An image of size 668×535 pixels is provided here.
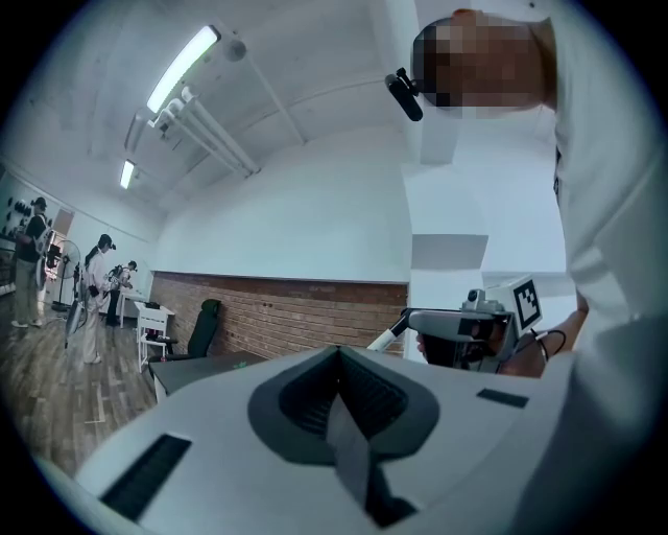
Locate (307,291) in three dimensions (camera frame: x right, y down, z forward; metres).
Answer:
(-0.218, 0.182, 1.205)

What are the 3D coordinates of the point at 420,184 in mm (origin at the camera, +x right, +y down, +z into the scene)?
(487, -479, 783)

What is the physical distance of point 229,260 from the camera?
141.3cm

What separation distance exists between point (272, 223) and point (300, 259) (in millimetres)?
502

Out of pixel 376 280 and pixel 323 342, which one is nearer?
pixel 376 280

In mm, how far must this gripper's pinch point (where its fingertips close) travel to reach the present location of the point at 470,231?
871

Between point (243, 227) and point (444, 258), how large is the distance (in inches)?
68.44

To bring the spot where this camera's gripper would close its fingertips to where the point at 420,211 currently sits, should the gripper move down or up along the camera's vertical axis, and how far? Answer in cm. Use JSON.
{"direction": "up", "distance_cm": 34.6}

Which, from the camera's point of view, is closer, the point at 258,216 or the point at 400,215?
the point at 400,215

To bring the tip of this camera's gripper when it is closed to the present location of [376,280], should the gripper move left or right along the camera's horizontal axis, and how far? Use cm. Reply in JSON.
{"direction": "right", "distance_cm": 23.8}

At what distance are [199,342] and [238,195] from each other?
1.730m

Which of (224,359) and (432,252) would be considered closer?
(432,252)

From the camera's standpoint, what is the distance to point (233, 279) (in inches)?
59.35

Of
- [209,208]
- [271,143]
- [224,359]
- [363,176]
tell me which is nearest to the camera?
[224,359]

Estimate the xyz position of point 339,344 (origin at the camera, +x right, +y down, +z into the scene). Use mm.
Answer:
(30, 533, 1030)

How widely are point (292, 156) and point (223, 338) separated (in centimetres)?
215.2

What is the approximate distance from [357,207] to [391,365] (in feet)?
3.793

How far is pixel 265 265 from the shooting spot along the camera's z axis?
4.037 ft

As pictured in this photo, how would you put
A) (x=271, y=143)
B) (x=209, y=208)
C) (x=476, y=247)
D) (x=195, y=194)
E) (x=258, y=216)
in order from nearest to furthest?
(x=476, y=247) → (x=258, y=216) → (x=271, y=143) → (x=209, y=208) → (x=195, y=194)

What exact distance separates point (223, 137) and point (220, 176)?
1.187 metres

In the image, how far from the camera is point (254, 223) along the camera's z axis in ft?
4.711

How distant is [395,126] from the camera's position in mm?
1271

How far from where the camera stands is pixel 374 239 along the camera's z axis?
100.6cm

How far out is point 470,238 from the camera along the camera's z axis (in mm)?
643

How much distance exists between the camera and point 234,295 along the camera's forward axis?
144.6 cm

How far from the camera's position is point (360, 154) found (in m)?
1.271

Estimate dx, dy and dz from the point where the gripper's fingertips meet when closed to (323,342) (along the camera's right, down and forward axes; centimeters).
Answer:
(-9.7, 48.2, 95.6)
